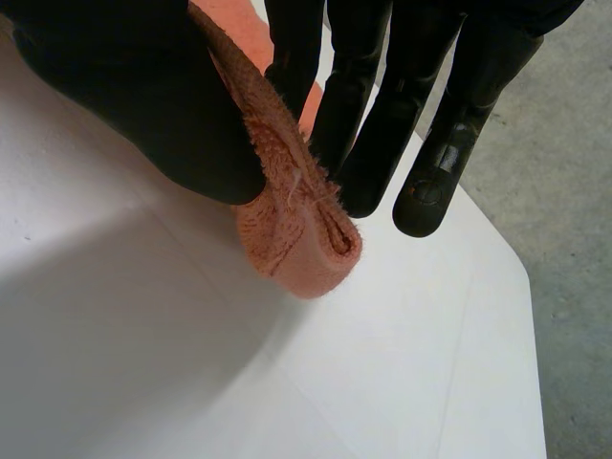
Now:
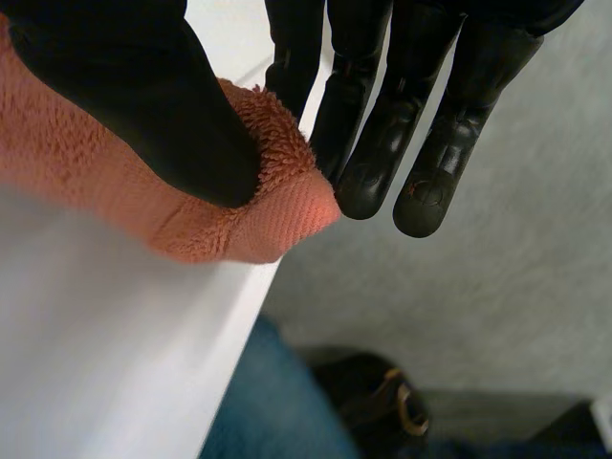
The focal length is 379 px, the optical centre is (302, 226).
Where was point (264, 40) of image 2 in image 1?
[461, 242]
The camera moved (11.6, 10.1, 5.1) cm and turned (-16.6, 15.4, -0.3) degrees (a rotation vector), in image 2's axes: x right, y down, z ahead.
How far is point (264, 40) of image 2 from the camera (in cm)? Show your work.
In image 1: (461, 242)
Lens distortion: small
Without the rotation = (461, 242) rotated by (16.6, -15.4, 0.3) degrees = (353, 133)
Disparity in y = 133 - 40 = 93 px
Pixels from centre = 133 - 226 = -93 px
Depth = (focal length * move down - pixels from centre * move ahead) / disparity = (379 * 10.1 - (-93) * 5.1) / 93 = (3827.9 - (-474.3)) / 93 = 4302.2 / 93 = 46.3 cm
